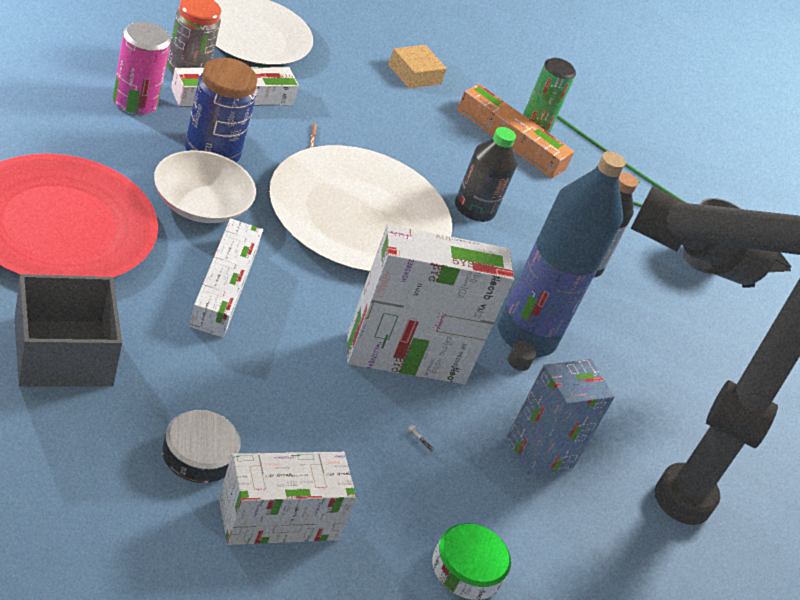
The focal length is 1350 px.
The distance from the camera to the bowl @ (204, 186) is 1.88 meters.
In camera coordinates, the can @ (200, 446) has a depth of 1.51 meters.
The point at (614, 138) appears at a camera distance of 2.26 meters.
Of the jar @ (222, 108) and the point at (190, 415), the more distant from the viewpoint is the jar @ (222, 108).
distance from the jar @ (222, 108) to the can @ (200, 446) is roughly 0.54 meters
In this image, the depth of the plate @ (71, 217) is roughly 1.76 meters.
